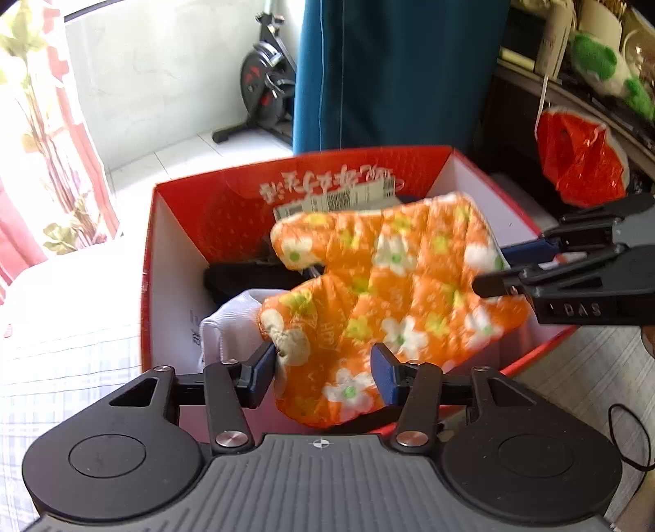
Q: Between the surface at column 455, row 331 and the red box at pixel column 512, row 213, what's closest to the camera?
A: surface at column 455, row 331
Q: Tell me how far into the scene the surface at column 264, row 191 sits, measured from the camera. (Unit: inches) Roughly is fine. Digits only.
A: 10
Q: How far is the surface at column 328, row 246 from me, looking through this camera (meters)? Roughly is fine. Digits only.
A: 0.21
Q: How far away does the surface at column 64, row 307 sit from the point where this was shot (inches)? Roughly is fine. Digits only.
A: 11
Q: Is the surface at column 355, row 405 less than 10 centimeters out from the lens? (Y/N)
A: N.
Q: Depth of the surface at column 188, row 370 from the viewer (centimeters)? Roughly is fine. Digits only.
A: 17
